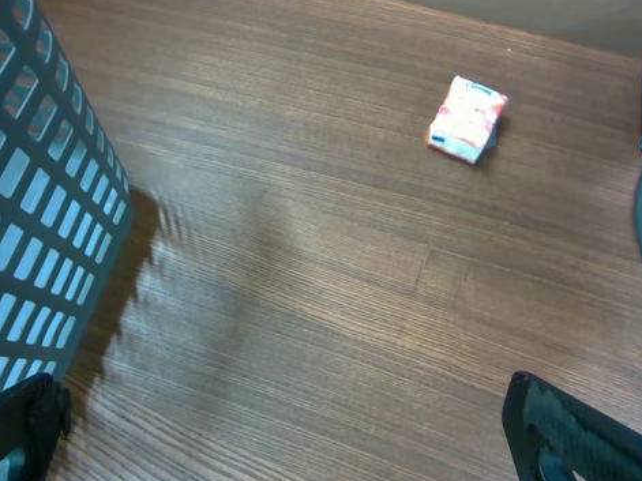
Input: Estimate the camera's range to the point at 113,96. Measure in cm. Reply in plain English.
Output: The distance between the lens and the point at 113,96 is 46.8cm.
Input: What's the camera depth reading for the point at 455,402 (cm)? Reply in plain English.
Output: The distance between the lens and the point at 455,402 is 36.8cm.
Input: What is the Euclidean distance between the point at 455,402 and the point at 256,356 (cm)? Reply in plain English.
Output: The actual distance between the point at 455,402 and the point at 256,356 is close to 16.8cm.
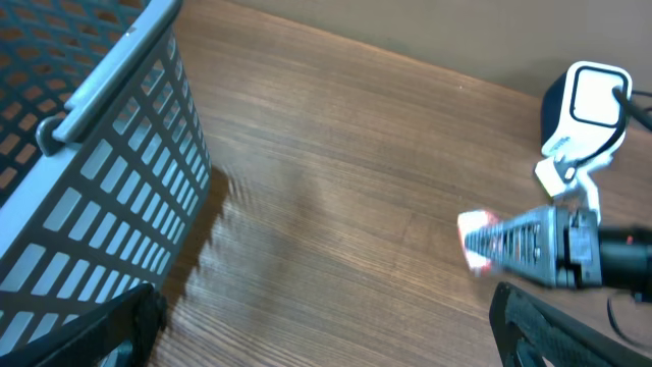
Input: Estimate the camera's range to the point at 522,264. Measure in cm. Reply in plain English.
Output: The distance between the lens and the point at 522,264 is 28.7cm.
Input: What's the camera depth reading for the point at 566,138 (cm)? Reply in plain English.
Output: The distance between the lens and the point at 566,138 is 46.1cm.
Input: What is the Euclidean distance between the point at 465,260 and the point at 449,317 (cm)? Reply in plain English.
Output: The actual distance between the point at 465,260 and the point at 449,317 is close to 7.7cm.
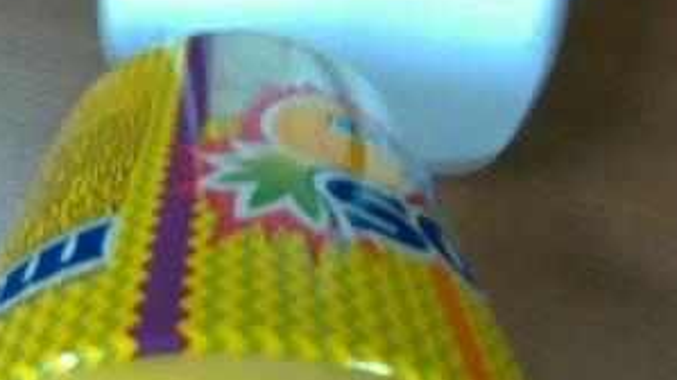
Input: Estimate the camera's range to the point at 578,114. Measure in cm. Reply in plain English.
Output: The distance between the lens and the point at 578,114 is 19.2cm.
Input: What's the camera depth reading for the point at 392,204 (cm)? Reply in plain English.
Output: The distance between the lens and the point at 392,204 is 8.2cm.
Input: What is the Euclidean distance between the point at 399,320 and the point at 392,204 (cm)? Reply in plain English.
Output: The actual distance between the point at 399,320 and the point at 392,204 is close to 2.0cm.
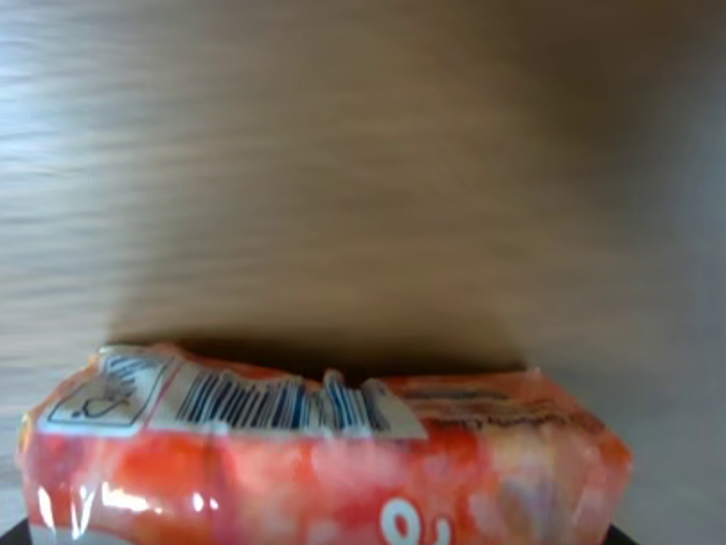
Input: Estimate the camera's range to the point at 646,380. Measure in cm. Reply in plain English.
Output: The distance between the lens and the point at 646,380 is 9.4cm.
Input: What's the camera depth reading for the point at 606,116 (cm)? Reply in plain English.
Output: The distance between the lens and the point at 606,116 is 8.0cm.
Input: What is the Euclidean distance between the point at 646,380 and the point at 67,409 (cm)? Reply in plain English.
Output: The actual distance between the point at 646,380 and the point at 67,409 is close to 8.3cm.
